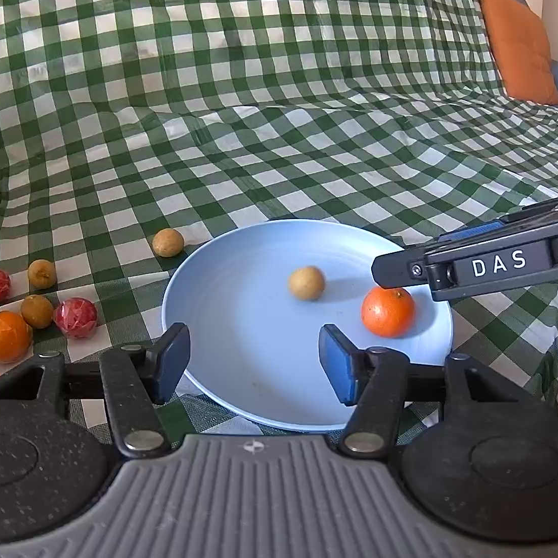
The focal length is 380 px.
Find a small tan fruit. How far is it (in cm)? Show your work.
Location: (306, 283)
Endpoints: (287, 283), (325, 283)
Apparent span = 325 − 287 = 38 px
Actual span ≈ 2.8 cm
Depth = focal length × actual span / apparent span = 380 × 2.8 / 38 = 28.0 cm
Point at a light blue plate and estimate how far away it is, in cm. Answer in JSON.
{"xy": [246, 358], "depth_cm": 23.3}
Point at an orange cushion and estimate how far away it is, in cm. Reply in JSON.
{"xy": [518, 46], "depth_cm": 86.2}
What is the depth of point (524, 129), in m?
0.64
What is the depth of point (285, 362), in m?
0.23
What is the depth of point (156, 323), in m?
0.26
